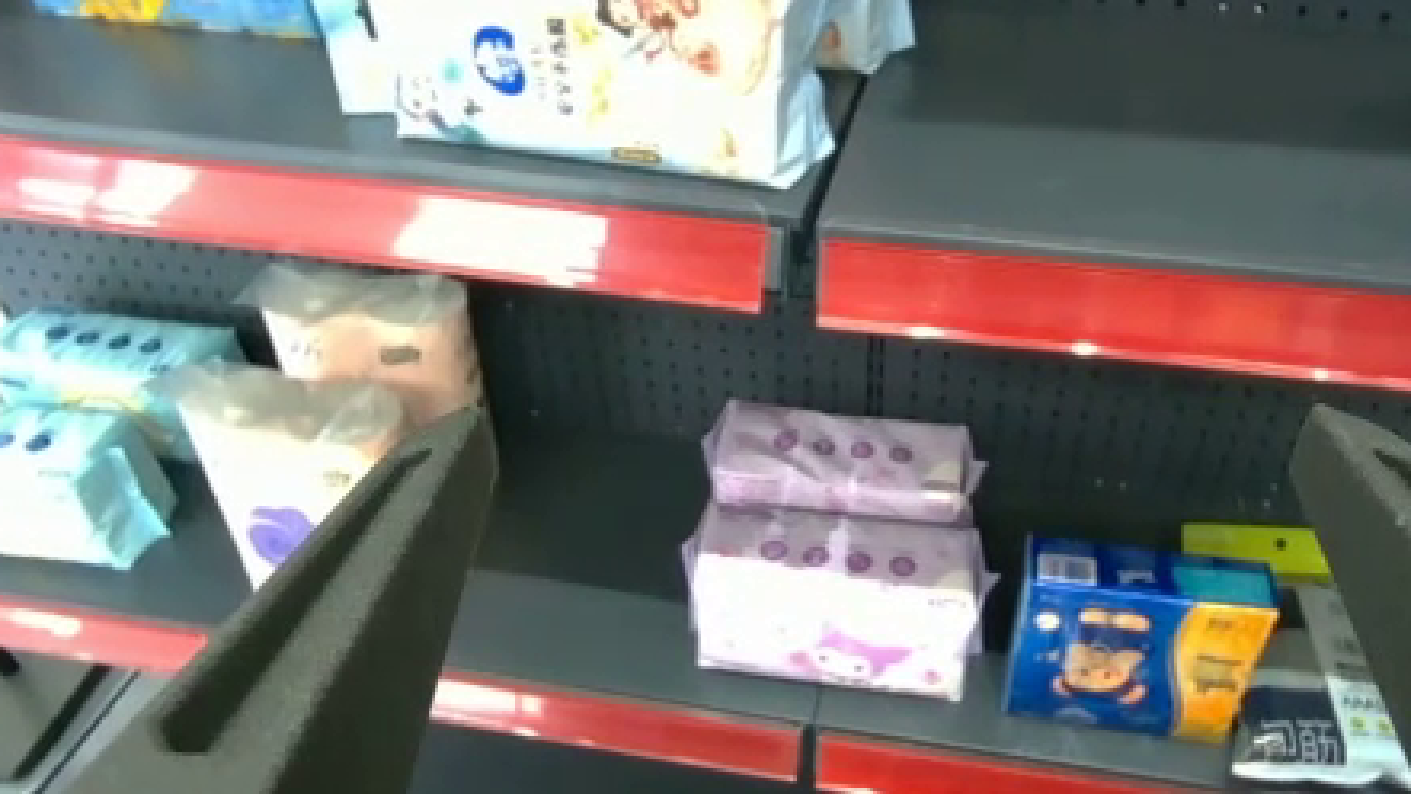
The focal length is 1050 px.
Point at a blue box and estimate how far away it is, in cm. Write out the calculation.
Location: (1111, 629)
Endpoints: (1017, 620), (1260, 659)
Span in pixels = sqrt((1260 - 1017)^2 + (659 - 620)^2) = 246 px
Real span: about 16.3 cm
Depth = focal length * real span / span in pixels = 1050 * 16.3 / 246 = 69.6 cm
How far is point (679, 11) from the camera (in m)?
0.449
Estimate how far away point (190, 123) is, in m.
0.513
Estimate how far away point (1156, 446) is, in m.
0.887
